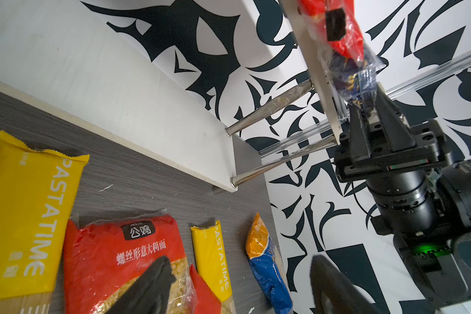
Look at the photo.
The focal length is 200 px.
To keep a tool well away from the yellow PASTATIME pack at x=7, y=241, on which side of the red spaghetti pack at x=112, y=250 should it wait, left or right in the image?
[1] right
[2] left
-> [1] right
If the camera were level and pointing due south, would the yellow PASTATIME pack at x=7, y=241 be toward the west or east?
[1] east
[2] west
-> [1] east
If I add a logo on one half, which half makes it overlap the red spaghetti pack at x=112, y=250, left or right?
[1] left
[2] right
-> [1] left
